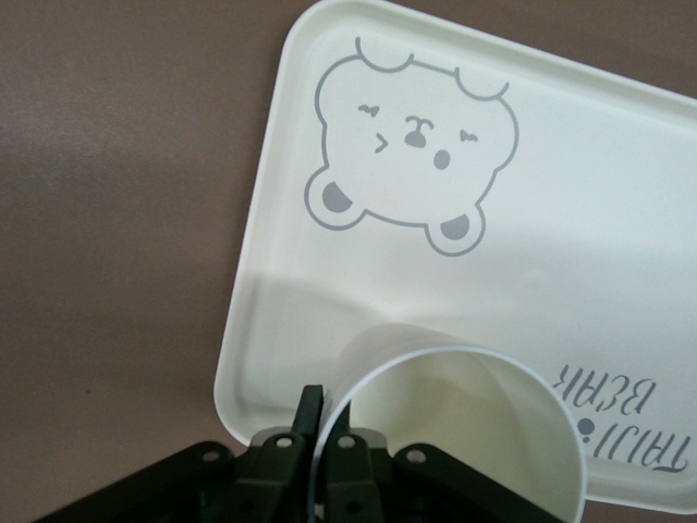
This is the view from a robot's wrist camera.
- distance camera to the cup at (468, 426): 7.5 inches
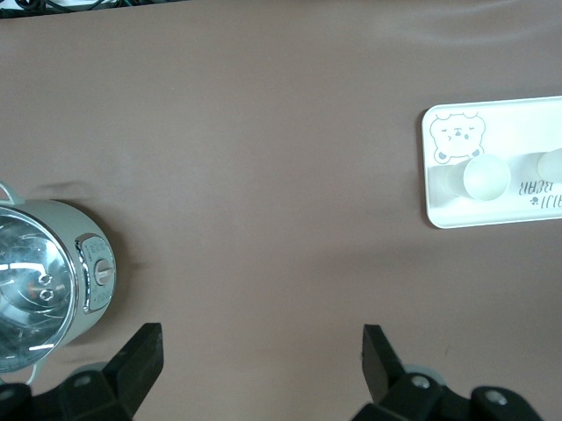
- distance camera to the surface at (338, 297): 24.6 inches
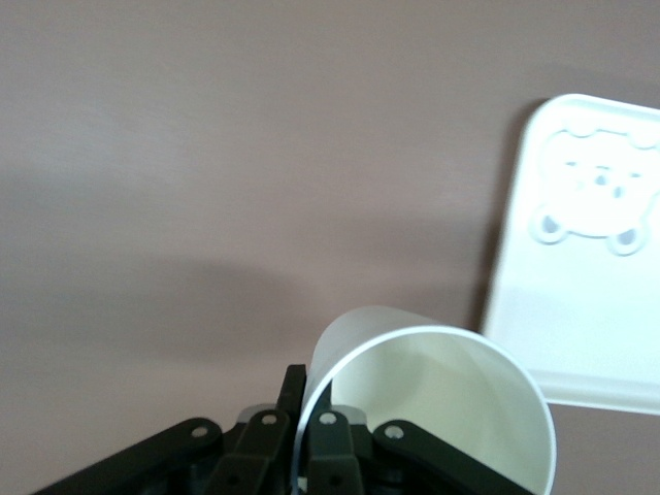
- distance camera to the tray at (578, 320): 11.9 inches
